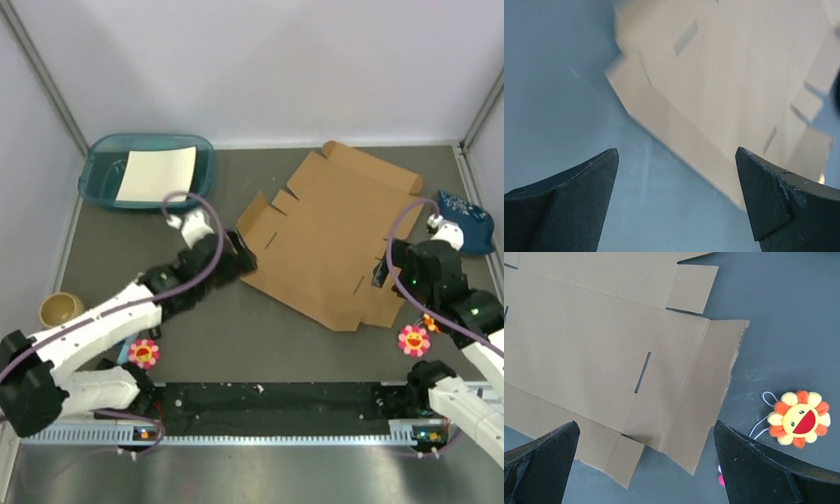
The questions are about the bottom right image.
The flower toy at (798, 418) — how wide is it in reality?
2.6 in.
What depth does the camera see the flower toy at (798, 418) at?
10.0 in.
